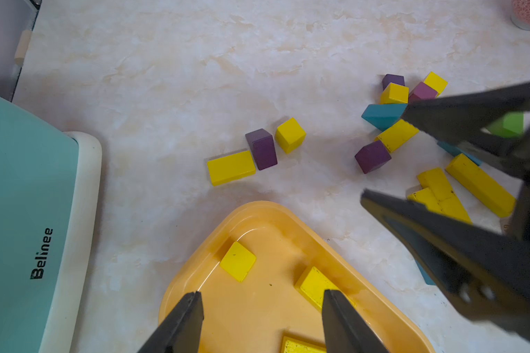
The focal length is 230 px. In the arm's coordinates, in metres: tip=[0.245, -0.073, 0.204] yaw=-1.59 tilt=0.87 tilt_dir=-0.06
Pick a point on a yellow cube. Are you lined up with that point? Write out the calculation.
Yellow cube: pixel (238, 261)
Spot straight below the gripper: (253, 288)
Error right in the picture ≈ -0.017 m
Error up in the picture ≈ 0.026 m
Picture right, in the arm's axes = (cos(yaw), sin(yaw)) = (cos(-1.59), sin(-1.59)) = (-0.019, -1.000)
Picture up, in the arm's axes = (-sin(yaw), cos(yaw)) = (1.000, -0.019)
Move = error right × picture right + error up × picture up = -0.017 × (-0.019, -1.000) + 0.026 × (1.000, -0.019) = (0.026, 0.017) m
Goal = tip + move = (0.245, -0.073) + (0.026, 0.017) = (0.271, -0.056) m
Distance to move = √(0.026² + 0.017²) = 0.031 m
Lined up (within 0.02 m)? 0.031 ≥ 0.02, so no
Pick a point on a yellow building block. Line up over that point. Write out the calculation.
Yellow building block: pixel (291, 134)
Spot straight below the gripper: (253, 288)
Error right in the picture ≈ 0.050 m
Error up in the picture ≈ 0.177 m
Picture right, in the arm's axes = (cos(yaw), sin(yaw)) = (cos(-1.59), sin(-1.59)) = (-0.019, -1.000)
Picture up, in the arm's axes = (-sin(yaw), cos(yaw)) = (1.000, -0.019)
Move = error right × picture right + error up × picture up = 0.050 × (-0.019, -1.000) + 0.177 × (1.000, -0.019) = (0.176, -0.053) m
Goal = tip + move = (0.245, -0.073) + (0.176, -0.053) = (0.421, -0.126) m
Distance to move = √(0.176² + (-0.053)²) = 0.184 m
Lined up already (within 0.02 m)? 0.184 ≥ 0.02, so no
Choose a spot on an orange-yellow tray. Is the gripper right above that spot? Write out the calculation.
Orange-yellow tray: pixel (254, 310)
Spot straight below the gripper: (253, 288)
Error right in the picture ≈ 0.001 m
Error up in the picture ≈ -0.022 m
Picture right, in the arm's axes = (cos(yaw), sin(yaw)) = (cos(-1.59), sin(-1.59)) = (-0.019, -1.000)
Picture up, in the arm's axes = (-sin(yaw), cos(yaw)) = (1.000, -0.019)
Move = error right × picture right + error up × picture up = 0.001 × (-0.019, -1.000) + (-0.022) × (1.000, -0.019) = (-0.022, -0.001) m
Goal = tip + move = (0.245, -0.073) + (-0.022, -0.001) = (0.223, -0.074) m
Distance to move = √((-0.022)² + (-0.001)²) = 0.022 m
Lined up (within 0.02 m)? 0.022 ≥ 0.02, so no
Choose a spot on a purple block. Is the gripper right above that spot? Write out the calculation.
Purple block: pixel (261, 140)
Spot straight below the gripper: (253, 288)
Error right in the picture ≈ 0.009 m
Error up in the picture ≈ 0.167 m
Picture right, in the arm's axes = (cos(yaw), sin(yaw)) = (cos(-1.59), sin(-1.59)) = (-0.019, -1.000)
Picture up, in the arm's axes = (-sin(yaw), cos(yaw)) = (1.000, -0.019)
Move = error right × picture right + error up × picture up = 0.009 × (-0.019, -1.000) + 0.167 × (1.000, -0.019) = (0.167, -0.012) m
Goal = tip + move = (0.245, -0.073) + (0.167, -0.012) = (0.412, -0.085) m
Distance to move = √(0.167² + (-0.012)²) = 0.167 m
Lined up (within 0.02 m)? 0.167 ≥ 0.02, so no
